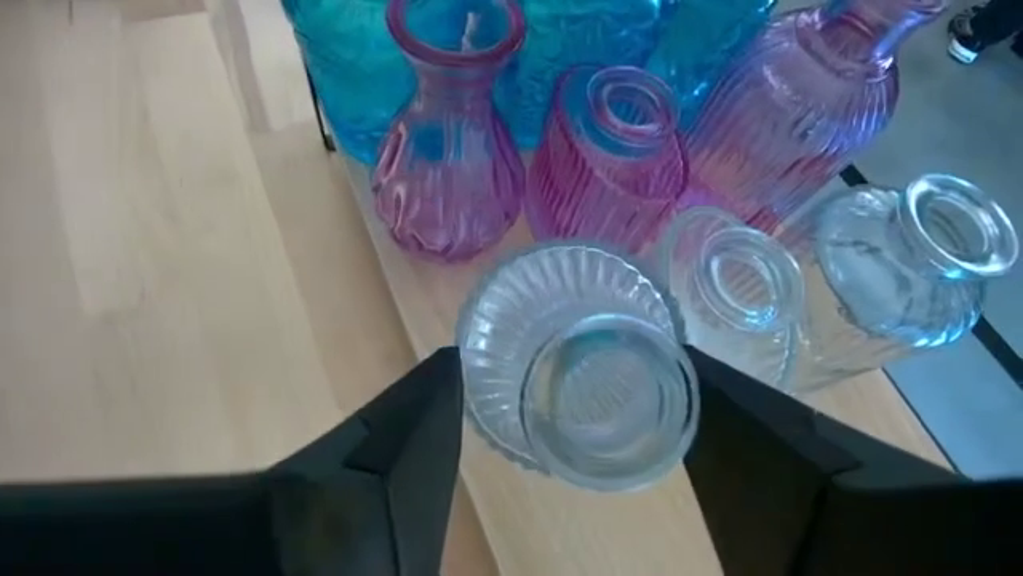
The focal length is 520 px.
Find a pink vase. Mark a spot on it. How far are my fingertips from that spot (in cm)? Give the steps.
Where the fingertips would meet: at (562, 377), depth ~ 10.9 cm
Pink vase: at (801, 104), depth ~ 16.6 cm
Forward = object depth - fingertip depth = 16.6 - 10.9 = 5.7 cm
Right of the fingertips ~ 8.3 cm
Down from the fingertips ~ -7.8 cm
Total distance = sqrt(forward**2 + right**2 + down**2) = sqrt(5.7**2 + 8.3**2 + (-7.8)**2) = 12.7 cm
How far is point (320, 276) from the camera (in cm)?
26.2
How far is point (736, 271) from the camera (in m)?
0.157
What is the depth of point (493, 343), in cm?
10.0
